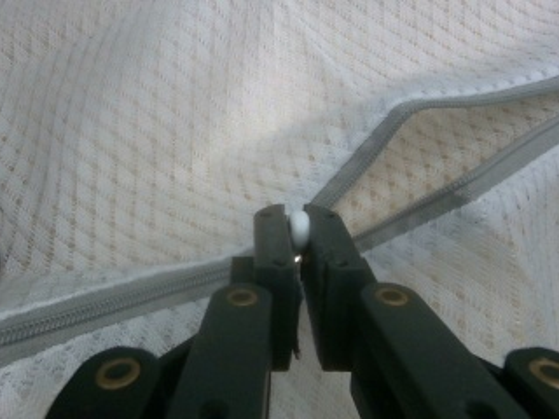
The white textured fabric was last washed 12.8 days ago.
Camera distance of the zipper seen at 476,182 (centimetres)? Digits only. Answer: 12.8
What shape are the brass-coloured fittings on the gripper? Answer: Round rings
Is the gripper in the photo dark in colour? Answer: Yes, the gripper is dark.
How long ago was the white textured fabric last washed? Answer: 12.8 days ago
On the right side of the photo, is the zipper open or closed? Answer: Open
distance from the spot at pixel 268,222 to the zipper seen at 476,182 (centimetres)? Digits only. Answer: 7.7
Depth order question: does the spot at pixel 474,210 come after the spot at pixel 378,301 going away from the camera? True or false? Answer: true
